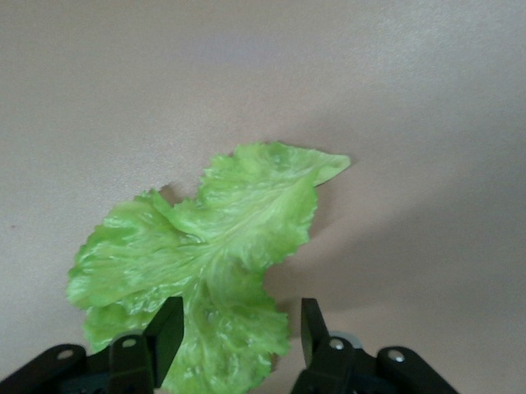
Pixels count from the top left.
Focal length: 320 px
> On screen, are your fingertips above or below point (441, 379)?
above
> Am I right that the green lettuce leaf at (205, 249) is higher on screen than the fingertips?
yes
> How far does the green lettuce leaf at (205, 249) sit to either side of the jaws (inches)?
0.7 inches left
